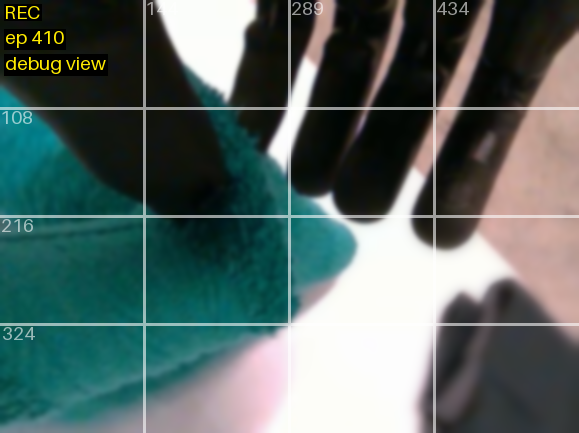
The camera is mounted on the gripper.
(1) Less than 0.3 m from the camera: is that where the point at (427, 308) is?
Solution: nope
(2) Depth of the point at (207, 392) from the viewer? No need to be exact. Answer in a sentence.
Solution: From the viewpoint of this photo, the point at (207, 392) is 0.28 m away.
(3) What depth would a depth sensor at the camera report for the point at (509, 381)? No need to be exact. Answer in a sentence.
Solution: The z-distance from the camera to the point at (509, 381) is 0.36 m.
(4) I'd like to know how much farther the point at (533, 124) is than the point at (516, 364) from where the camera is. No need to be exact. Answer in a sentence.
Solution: From the camera, the point at (533, 124) is more distant than the point at (516, 364) by 0.27 m.
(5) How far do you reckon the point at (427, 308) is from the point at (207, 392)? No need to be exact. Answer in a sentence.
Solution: The distance of the point at (427, 308) from the point at (207, 392) is about 0.27 m.
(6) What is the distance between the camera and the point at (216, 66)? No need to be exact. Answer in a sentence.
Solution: From the look of it, the point at (216, 66) is 0.56 m from the camera.
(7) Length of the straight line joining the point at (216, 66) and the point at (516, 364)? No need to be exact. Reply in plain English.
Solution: Straight-line distance, the point at (216, 66) to the point at (516, 364): 0.43 m.
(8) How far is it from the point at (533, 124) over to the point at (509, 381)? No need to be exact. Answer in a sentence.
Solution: As the crow flies, the point at (533, 124) to the point at (509, 381) is 0.40 m.
